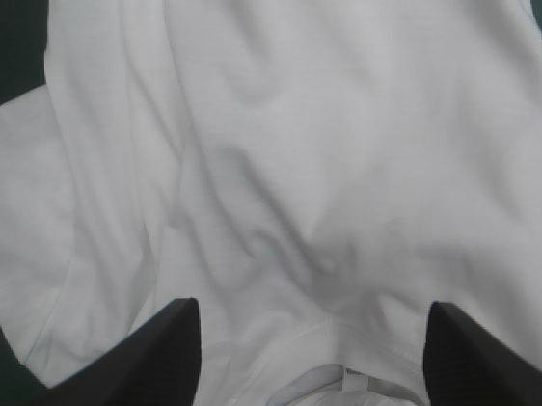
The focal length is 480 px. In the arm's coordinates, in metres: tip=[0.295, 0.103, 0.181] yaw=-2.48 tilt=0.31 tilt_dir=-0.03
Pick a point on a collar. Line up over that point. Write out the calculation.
Collar: at (338, 387)
Going straight down, the gripper lands at: (360, 249)
Gap right in the image: about -0.010 m
Gap up in the image: about -0.072 m
Image right, in the arm's axes = (cos(yaw), sin(yaw)) = (cos(-2.48), sin(-2.48)) = (-0.789, -0.614)
Image up, in the arm's axes = (-sin(yaw), cos(yaw)) = (0.614, -0.789)
Move = gap right * image right + gap up * image up = -0.010 * (-0.789, -0.614) + (-0.072) * (0.614, -0.789) = (-0.036, 0.063) m
Goal = tip + move = (0.295, 0.103) + (-0.036, 0.063) = (0.259, 0.166) m
Distance to move = sqrt((-0.036)^2 + 0.063^2) = 0.073 m
Lined up already (within 0.02 m)? 0.073 >= 0.02, so no
